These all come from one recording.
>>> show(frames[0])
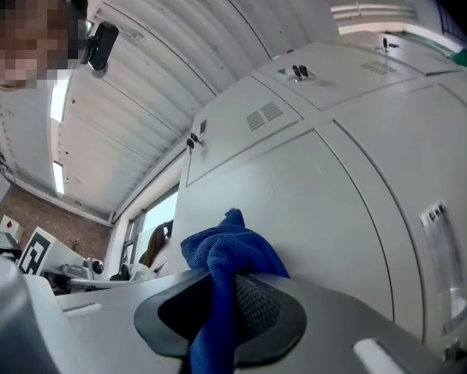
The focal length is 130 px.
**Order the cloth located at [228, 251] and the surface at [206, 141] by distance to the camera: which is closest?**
The cloth located at [228, 251], by the look of it.

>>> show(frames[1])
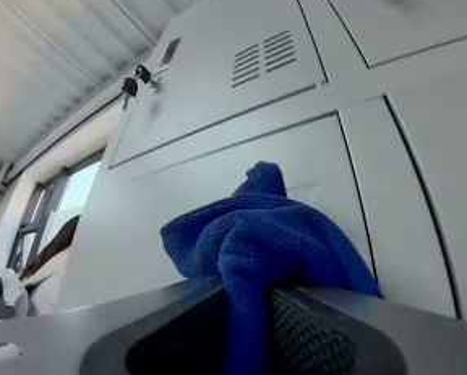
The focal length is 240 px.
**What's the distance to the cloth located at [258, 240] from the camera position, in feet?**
I'd say 0.3 feet.

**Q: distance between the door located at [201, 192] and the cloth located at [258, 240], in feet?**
Approximately 0.3 feet.

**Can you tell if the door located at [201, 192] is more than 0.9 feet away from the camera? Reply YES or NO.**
NO

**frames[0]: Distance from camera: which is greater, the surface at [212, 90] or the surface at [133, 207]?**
The surface at [133, 207] is farther.

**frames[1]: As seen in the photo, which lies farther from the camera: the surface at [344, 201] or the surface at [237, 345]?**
That would be the surface at [344, 201].

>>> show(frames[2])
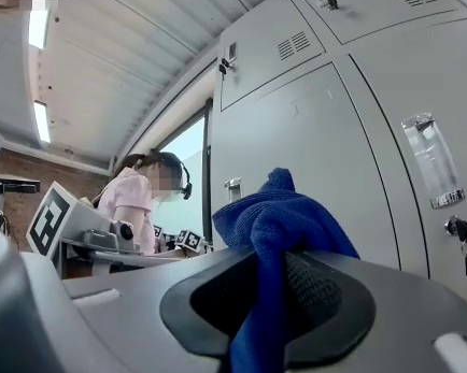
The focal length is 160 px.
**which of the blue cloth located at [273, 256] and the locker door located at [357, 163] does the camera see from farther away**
Farther: the locker door

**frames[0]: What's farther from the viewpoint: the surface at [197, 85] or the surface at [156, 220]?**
The farther one is the surface at [156, 220].

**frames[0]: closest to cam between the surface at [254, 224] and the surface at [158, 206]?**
The surface at [254, 224], by the look of it.

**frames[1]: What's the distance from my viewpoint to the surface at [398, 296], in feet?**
The depth is 0.3 feet.

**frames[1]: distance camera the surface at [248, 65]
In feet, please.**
The surface at [248, 65] sits about 0.7 feet away.

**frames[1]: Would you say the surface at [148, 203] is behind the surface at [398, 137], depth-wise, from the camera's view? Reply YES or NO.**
YES

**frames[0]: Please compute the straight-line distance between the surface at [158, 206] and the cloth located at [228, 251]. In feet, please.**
The distance is about 8.4 feet.

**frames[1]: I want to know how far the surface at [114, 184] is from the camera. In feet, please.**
Its depth is about 0.8 feet.

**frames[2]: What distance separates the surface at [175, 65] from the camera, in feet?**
I'd estimate 5.2 feet.

